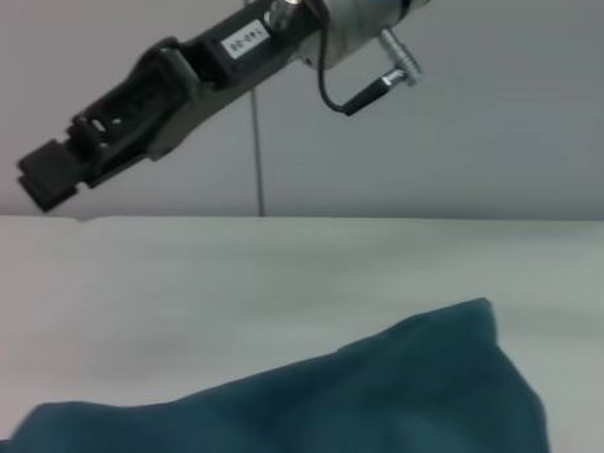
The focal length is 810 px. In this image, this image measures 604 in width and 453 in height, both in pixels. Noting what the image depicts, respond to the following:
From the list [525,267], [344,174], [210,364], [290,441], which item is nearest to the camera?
[290,441]

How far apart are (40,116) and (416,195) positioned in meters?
0.398

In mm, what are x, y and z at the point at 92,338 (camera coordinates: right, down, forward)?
(-145, 78, 565)

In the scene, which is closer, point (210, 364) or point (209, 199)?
point (210, 364)

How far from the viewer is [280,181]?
0.822m

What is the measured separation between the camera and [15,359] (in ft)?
1.772

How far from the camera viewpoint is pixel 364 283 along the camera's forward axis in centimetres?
63.7

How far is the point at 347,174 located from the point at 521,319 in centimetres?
29.7

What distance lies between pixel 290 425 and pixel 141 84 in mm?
185

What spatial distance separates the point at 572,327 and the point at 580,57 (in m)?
0.293

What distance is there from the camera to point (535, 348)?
0.507 metres

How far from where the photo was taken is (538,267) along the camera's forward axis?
64.7cm

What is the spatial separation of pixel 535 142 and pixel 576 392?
351 millimetres

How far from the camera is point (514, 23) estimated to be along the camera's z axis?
28.54 inches

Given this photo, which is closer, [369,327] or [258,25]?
[258,25]

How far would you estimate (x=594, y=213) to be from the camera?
0.758m

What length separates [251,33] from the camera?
424 millimetres

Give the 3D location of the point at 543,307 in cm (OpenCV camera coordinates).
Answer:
(17.2, 5.8, 56.9)

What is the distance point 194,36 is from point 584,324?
465 mm

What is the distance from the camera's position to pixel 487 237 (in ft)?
2.399

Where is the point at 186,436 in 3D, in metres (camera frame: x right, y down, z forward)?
(-0.049, 0.090, 0.343)

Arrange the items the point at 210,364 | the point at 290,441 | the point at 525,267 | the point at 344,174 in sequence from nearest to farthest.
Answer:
the point at 290,441
the point at 210,364
the point at 525,267
the point at 344,174

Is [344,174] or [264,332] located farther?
[344,174]
